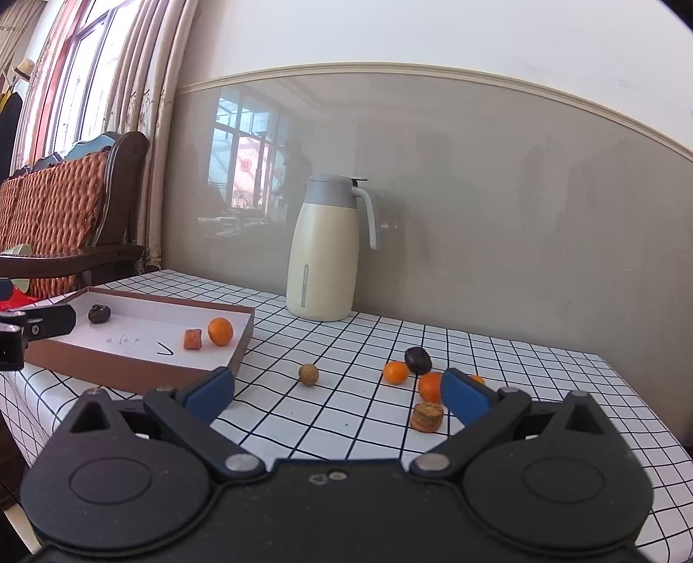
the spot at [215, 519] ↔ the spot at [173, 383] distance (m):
0.30
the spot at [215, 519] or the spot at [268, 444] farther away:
spot at [268, 444]
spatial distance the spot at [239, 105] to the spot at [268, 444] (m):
0.80
